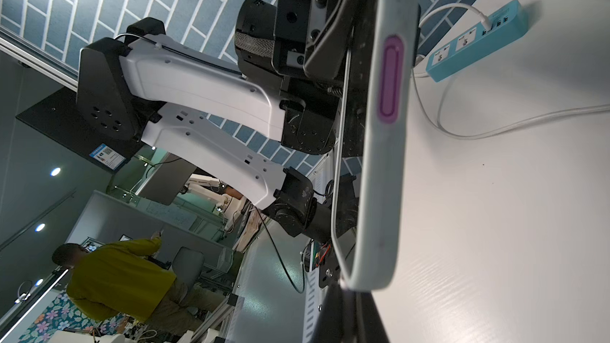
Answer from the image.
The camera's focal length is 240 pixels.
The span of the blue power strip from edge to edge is 5cm.
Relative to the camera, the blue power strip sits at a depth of 38cm.
